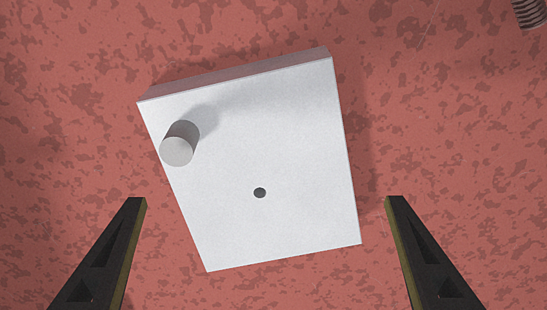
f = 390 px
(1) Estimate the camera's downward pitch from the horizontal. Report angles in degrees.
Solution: 62
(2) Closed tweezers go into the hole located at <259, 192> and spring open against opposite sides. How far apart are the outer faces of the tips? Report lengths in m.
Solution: 0.005
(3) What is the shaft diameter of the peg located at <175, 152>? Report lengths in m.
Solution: 0.012
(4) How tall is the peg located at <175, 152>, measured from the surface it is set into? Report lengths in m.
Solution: 0.015
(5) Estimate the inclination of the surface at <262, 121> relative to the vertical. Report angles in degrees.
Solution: 90
